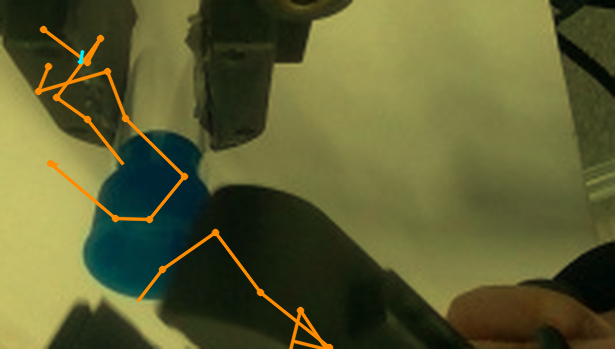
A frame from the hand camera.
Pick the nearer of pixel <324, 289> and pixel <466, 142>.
pixel <324, 289>
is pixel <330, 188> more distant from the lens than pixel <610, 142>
no
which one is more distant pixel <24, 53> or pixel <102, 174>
pixel <102, 174>
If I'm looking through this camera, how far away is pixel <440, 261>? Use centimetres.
32.1 cm
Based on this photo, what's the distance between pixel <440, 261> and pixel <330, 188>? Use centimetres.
7.9 cm
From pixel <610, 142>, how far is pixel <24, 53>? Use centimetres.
132.4 cm
